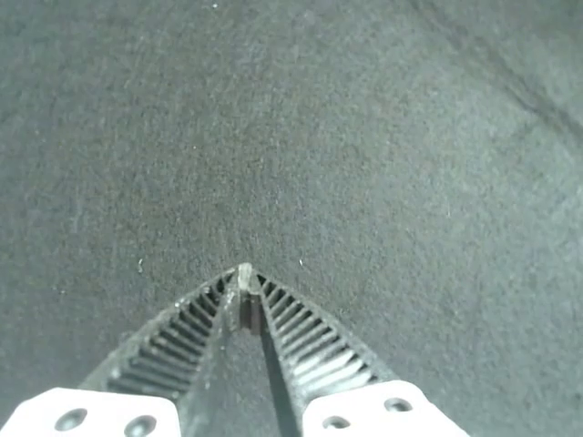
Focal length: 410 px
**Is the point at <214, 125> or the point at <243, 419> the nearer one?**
the point at <243, 419>

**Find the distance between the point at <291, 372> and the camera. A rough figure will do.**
around 3 inches

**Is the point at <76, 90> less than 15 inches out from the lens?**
yes

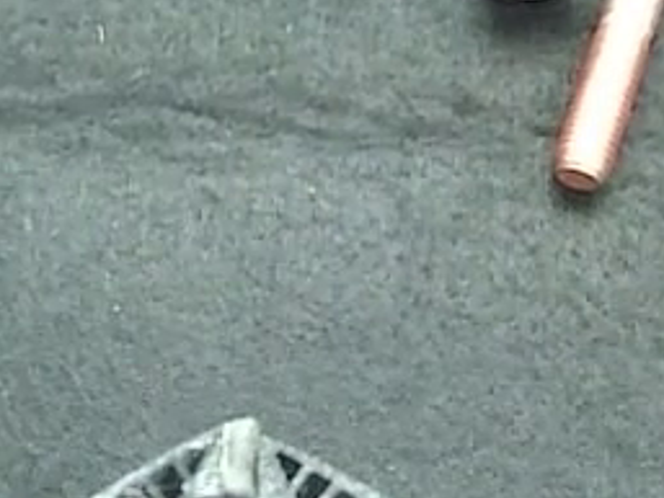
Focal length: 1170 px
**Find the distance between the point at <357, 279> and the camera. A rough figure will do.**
around 7 inches

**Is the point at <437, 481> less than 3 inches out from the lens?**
no

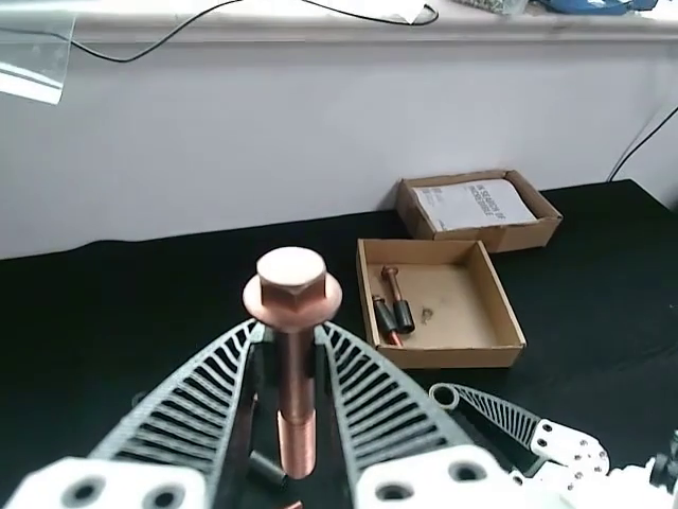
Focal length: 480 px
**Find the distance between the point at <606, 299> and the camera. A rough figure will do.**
around 25 inches

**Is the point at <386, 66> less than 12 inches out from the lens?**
no

